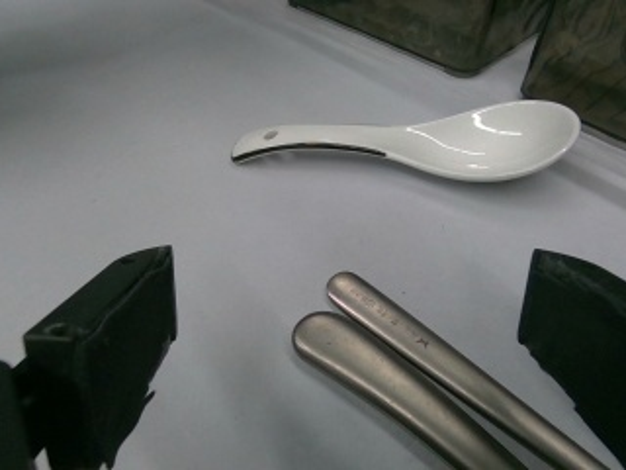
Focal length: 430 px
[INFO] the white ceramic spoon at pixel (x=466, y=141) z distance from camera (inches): 6.6
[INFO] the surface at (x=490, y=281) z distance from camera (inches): 5.5
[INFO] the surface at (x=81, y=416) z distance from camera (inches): 2.2
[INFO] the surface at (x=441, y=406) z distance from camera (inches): 4.4
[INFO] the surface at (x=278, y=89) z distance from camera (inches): 8.7
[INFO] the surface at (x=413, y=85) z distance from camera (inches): 8.4
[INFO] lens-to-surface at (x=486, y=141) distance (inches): 6.5
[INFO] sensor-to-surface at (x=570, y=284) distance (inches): 3.1
